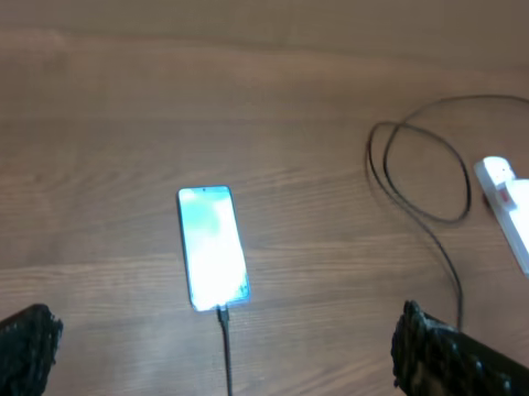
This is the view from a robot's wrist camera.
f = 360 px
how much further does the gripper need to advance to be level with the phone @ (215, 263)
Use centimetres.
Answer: In the pointing direction, the distance still to close between the jaws and the phone @ (215, 263) is 30.5 cm.
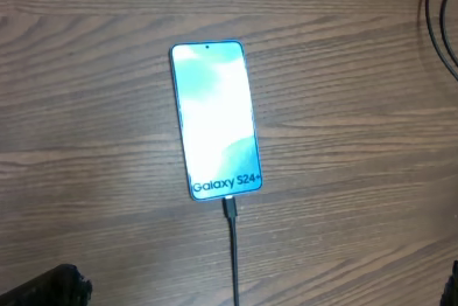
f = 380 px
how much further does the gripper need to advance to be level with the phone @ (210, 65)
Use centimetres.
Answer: In the pointing direction, the distance still to close between the jaws and the phone @ (210, 65) is 31.3 cm.
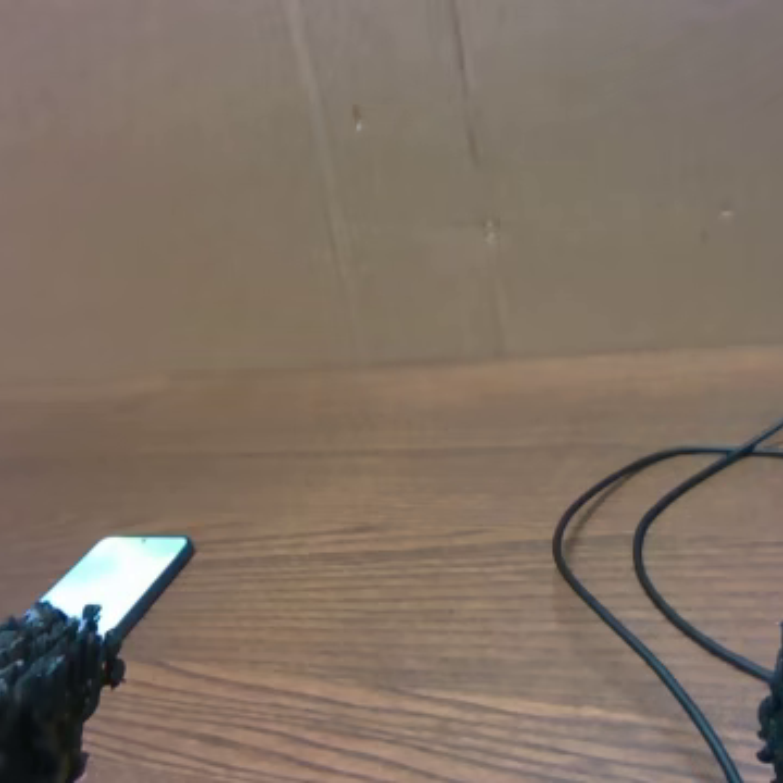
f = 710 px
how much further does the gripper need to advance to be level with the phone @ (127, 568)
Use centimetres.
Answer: In the pointing direction, the distance still to close between the jaws and the phone @ (127, 568) is 28.2 cm.
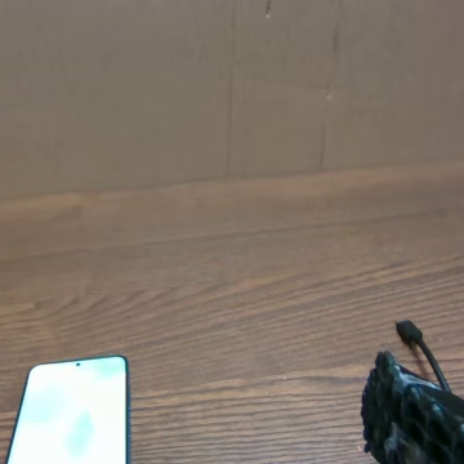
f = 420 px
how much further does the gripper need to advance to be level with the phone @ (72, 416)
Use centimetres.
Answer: In the pointing direction, the distance still to close between the jaws and the phone @ (72, 416) is 12.5 cm.
